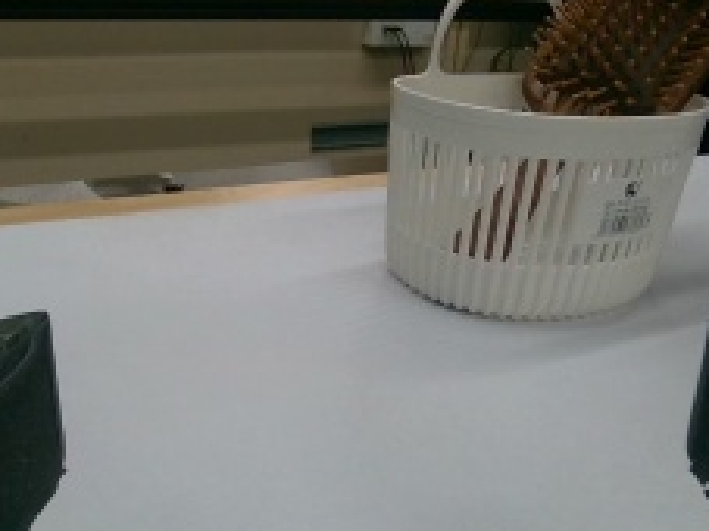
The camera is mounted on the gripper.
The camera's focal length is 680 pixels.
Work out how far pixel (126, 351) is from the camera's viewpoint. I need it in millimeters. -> about 288 mm
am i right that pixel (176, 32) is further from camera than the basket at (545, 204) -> yep
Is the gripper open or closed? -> The gripper is open, with its two dark fingers far apart.
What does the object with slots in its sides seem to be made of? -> It seems to be made of plastic.
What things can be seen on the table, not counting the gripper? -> A white basket and a brown hairbrush.
